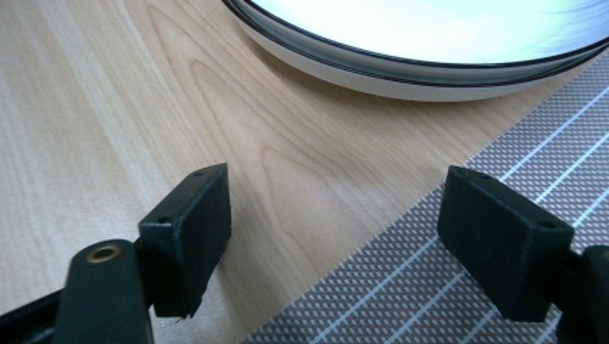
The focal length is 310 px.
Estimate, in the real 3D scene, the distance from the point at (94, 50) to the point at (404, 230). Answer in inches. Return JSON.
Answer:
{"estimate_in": 6.3}
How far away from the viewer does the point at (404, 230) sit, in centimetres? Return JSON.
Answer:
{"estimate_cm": 10.5}
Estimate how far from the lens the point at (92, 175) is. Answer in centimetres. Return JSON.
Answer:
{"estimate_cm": 11.5}
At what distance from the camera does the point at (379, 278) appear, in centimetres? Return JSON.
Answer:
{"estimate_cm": 9.7}
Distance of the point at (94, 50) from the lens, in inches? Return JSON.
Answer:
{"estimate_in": 5.8}
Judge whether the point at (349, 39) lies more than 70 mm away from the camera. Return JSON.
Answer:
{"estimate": true}
